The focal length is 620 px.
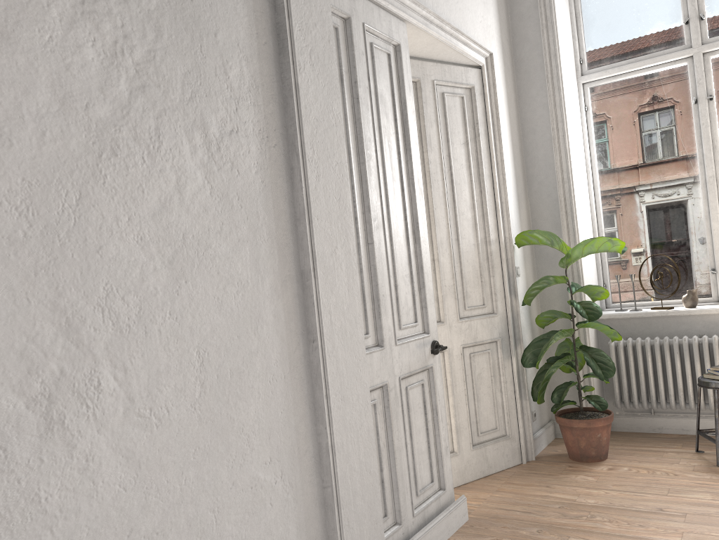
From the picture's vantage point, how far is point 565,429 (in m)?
4.31

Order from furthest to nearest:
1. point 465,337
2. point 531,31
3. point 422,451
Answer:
point 531,31, point 465,337, point 422,451

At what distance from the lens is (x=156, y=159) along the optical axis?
6.36ft

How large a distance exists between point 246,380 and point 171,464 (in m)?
0.40

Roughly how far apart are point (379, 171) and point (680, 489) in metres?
2.55

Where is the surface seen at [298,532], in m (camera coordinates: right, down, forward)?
(-0.23, 0.97, 2.34)

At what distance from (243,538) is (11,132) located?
1.44m

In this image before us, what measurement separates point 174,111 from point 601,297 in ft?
11.8

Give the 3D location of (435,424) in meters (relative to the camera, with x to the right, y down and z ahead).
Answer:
(0.42, 0.81, 3.40)

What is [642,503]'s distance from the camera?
137 inches

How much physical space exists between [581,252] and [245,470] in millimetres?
3050

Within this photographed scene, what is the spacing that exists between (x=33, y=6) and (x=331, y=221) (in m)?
1.37

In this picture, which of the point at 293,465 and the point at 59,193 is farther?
the point at 293,465

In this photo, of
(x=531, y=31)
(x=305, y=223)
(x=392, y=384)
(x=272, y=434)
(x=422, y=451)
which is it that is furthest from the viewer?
(x=531, y=31)

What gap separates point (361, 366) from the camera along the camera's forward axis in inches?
110

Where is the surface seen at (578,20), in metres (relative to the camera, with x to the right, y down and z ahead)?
(1.82, -2.12, 5.19)

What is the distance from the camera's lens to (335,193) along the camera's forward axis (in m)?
2.74

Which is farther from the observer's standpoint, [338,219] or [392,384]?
[392,384]

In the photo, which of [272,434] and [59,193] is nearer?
[59,193]

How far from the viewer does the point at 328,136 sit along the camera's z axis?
8.97 feet

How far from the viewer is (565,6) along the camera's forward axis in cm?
509

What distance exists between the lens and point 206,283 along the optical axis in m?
2.07

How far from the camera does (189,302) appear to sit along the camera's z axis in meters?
2.00
